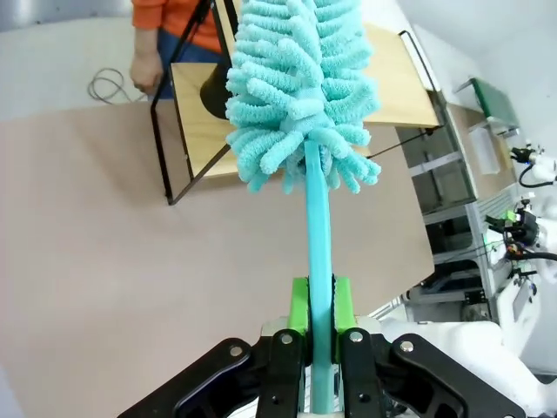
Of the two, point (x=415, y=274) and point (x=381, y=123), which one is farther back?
Point (x=415, y=274)
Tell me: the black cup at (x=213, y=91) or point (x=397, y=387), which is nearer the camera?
Point (x=397, y=387)
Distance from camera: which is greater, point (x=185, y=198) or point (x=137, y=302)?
Point (x=185, y=198)
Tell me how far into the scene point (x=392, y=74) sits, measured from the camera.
46.4 cm
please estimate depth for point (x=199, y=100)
47.0 cm
